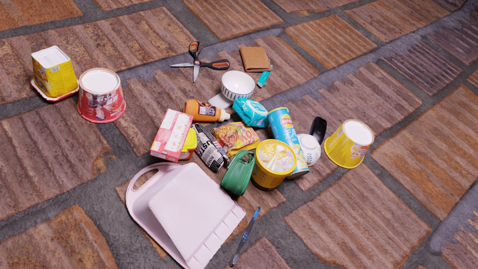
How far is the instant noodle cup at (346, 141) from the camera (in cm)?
112.0
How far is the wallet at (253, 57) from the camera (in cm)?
133.9
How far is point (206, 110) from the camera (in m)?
1.053
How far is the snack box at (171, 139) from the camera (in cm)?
91.5
